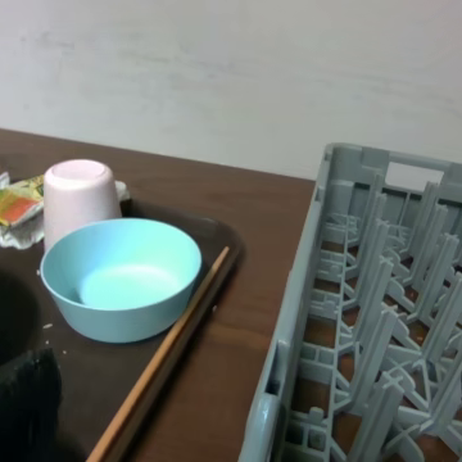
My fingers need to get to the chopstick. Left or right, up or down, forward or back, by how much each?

0.082m left, 0.136m down and 0.104m forward from the fingertips.

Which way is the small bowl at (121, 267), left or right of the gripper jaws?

Left!

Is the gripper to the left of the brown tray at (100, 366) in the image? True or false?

False

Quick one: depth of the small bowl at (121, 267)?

It's 0.372m away.

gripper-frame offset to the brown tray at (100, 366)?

The hand-frame displacement from the fingertips to the brown tray at (100, 366) is 0.108m left, 0.134m down and 0.148m forward.

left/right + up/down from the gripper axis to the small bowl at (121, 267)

Aligning the claw with the small bowl at (121, 267) in the gripper frame takes 0.122m left and 0.115m down.

